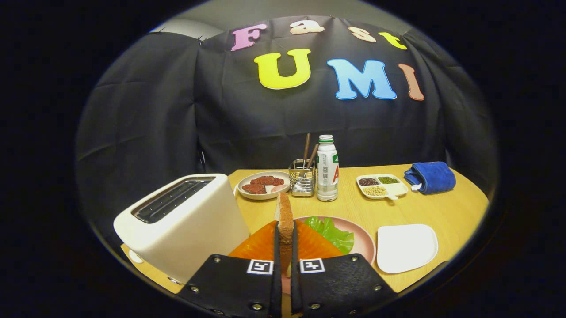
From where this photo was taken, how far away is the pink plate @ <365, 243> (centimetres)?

Approximately 19.2 centimetres.

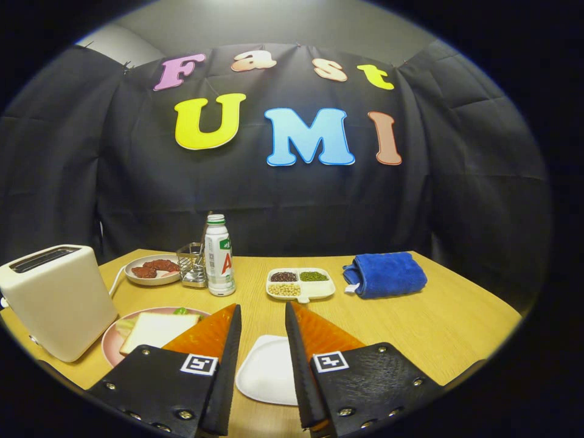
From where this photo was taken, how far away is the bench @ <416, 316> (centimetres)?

Approximately 28.9 centimetres.

